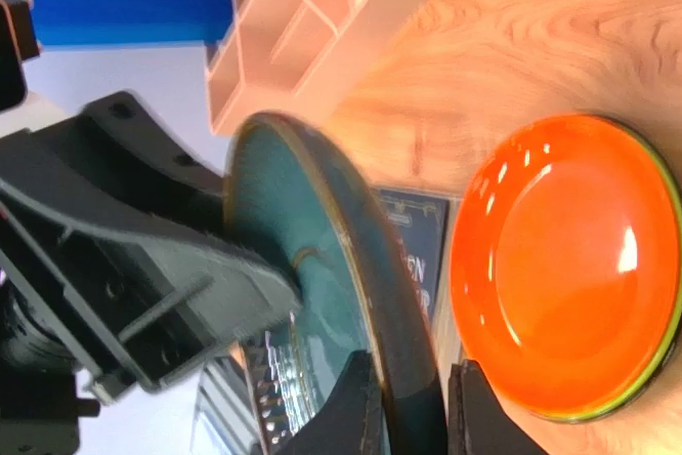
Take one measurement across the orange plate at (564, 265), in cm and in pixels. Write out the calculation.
Real span ~ 15.3 cm
Edge pixels: (570, 114), (570, 421)
Span in pixels = 421 - 114 = 307 px
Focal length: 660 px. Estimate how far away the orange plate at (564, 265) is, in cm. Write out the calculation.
Distance = focal length * real span / span in pixels = 660 * 15.3 / 307 = 32.9 cm
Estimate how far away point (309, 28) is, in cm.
54.2
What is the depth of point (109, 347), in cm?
23.4
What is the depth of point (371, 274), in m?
0.115
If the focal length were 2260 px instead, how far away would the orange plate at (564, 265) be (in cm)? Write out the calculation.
Distance = focal length * real span / span in pixels = 2260 * 15.3 / 307 = 112.6 cm
